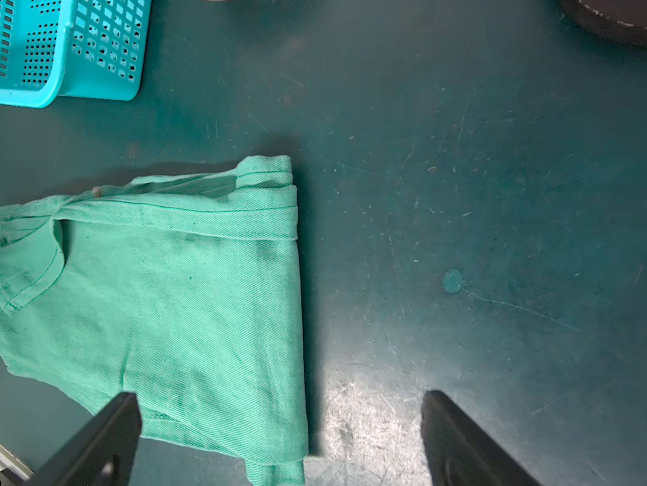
Operator: From the camera, how far is the spot at (458, 434)?
Robot: 93 millimeters
Operator: So is the spot at (540, 468) further from the camera than 100 millimeters, would you say? Answer yes or no.
Robot: yes
Operator: From where this photo was taken, how far away is the spot at (229, 235)?
Robot: 271 millimeters
Operator: How far does the spot at (468, 225) lie from the point of view of this shot?
Robot: 245 millimeters
